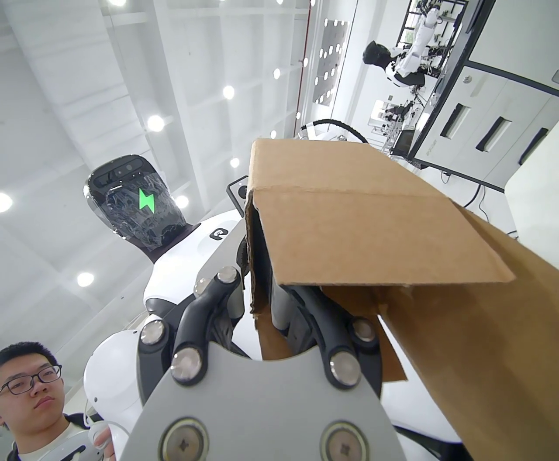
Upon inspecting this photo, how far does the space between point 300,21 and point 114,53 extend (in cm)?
492.9

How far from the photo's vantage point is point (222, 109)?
4138 mm

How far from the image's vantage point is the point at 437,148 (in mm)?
761

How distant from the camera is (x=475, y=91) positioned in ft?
1.90

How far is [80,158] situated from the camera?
2.60 m

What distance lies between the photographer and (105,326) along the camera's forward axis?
3819 mm

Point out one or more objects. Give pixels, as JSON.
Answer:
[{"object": "carton", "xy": [371, 218]}]

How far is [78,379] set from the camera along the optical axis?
143.30 inches

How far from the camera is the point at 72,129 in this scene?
91.56 inches

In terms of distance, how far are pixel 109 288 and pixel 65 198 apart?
1802 millimetres

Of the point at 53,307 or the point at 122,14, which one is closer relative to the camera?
the point at 122,14

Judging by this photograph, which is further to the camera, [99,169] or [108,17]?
[108,17]

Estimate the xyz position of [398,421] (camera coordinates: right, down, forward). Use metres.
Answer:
(0.214, 0.324, 0.316)

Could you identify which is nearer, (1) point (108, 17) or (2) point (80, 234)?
(1) point (108, 17)

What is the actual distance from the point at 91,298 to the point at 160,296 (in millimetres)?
4348

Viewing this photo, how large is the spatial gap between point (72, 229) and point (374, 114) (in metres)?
8.18

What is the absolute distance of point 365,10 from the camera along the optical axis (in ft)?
16.64

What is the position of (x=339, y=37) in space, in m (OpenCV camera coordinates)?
(2.080, -5.548, 5.805)
